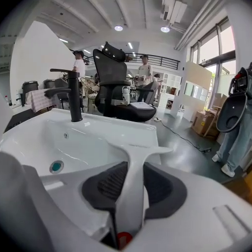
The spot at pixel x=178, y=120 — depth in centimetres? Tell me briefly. Around 203 cm.
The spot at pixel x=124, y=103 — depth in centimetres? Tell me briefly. Around 80 cm.
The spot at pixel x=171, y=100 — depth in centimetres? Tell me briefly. Around 391 cm.
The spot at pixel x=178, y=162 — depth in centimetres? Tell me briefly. Around 69 cm.
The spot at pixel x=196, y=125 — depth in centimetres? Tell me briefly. Around 137 cm.
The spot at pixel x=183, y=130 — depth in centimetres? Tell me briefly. Around 144 cm.
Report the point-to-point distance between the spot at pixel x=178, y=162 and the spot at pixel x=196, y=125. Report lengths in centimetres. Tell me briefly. About 139 cm.
